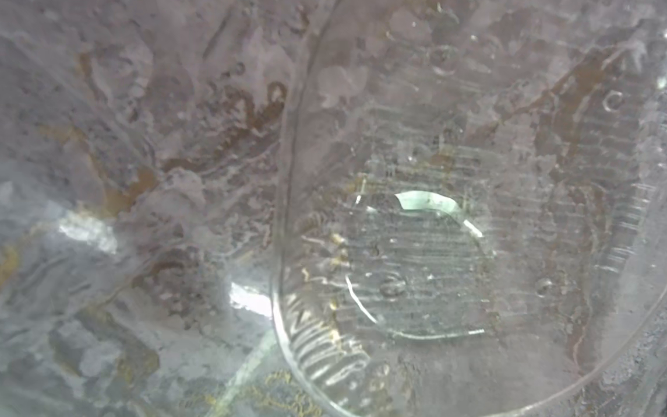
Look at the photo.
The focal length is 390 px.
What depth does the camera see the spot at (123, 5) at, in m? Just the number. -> 0.086
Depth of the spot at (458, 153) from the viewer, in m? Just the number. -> 0.112
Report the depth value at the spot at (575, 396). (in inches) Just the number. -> 6.8
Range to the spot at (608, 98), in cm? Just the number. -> 11.5
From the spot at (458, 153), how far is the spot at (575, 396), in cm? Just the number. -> 14.4
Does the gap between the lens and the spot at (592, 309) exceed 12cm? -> Yes
